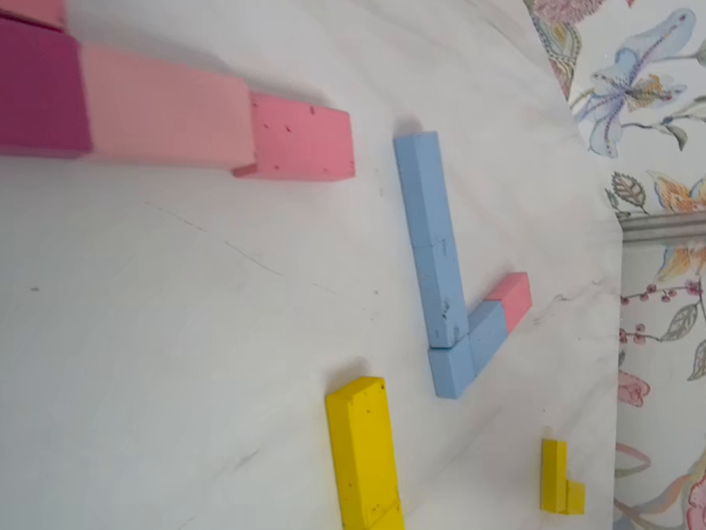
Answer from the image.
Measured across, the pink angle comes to 0.031 m.
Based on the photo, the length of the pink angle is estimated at 0.056 m.
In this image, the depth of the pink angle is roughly 0.151 m.
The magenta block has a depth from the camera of 0.128 m.
